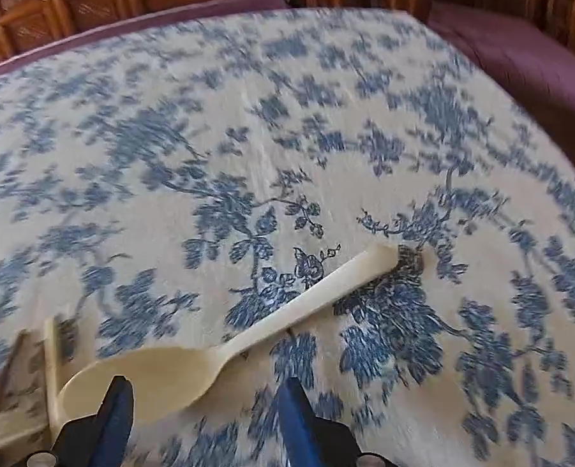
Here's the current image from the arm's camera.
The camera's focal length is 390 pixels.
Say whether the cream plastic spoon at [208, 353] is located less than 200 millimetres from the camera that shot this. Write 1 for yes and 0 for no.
1
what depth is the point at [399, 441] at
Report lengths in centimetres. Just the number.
12.6
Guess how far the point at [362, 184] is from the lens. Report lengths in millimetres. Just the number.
221
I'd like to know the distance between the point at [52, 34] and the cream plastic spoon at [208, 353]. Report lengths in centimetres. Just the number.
122.2
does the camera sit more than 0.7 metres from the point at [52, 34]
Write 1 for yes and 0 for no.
1
